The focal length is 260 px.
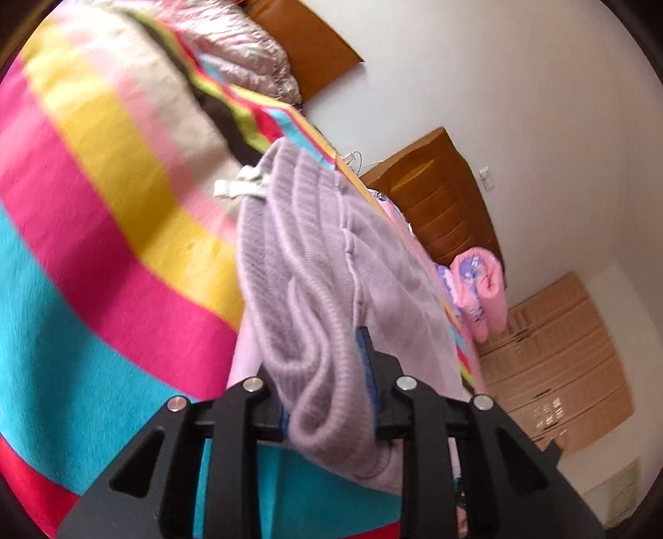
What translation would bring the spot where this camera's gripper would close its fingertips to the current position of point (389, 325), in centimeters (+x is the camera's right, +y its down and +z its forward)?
(3.3, -0.5, 0.7)

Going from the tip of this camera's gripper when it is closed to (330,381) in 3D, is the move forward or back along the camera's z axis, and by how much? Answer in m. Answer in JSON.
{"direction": "back", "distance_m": 0.050}

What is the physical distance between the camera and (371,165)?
1559 mm

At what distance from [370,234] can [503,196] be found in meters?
2.040

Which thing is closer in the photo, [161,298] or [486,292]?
[161,298]

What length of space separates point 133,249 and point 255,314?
2.60 inches

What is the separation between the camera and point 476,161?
1461 millimetres

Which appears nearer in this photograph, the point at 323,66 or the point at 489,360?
the point at 323,66

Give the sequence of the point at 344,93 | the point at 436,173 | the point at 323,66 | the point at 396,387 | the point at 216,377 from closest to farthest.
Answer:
the point at 396,387, the point at 216,377, the point at 323,66, the point at 344,93, the point at 436,173

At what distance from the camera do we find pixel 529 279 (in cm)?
222.4

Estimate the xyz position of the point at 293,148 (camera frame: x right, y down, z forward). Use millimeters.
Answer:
(-25, -84, 160)

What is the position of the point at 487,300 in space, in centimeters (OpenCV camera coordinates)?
(104.0, 19.0, 147.4)

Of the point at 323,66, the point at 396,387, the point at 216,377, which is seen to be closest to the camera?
the point at 396,387

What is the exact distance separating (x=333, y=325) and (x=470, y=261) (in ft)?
6.179

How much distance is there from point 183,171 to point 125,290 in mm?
80

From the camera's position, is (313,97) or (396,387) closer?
(396,387)

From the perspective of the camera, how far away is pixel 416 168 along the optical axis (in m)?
1.436

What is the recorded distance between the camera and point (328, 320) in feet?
0.325

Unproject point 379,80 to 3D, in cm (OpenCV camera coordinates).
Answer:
(28.5, -111.3, 116.9)

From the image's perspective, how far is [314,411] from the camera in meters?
0.072

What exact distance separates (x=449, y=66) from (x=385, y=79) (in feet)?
1.412

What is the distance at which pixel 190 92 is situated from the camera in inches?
5.97

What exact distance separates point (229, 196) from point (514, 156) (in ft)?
6.708

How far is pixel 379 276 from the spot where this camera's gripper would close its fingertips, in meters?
0.048

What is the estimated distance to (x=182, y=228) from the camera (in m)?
0.117

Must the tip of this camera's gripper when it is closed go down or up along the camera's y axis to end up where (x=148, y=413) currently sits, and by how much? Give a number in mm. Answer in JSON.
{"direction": "down", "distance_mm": 19}

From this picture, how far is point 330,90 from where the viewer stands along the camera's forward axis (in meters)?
1.227
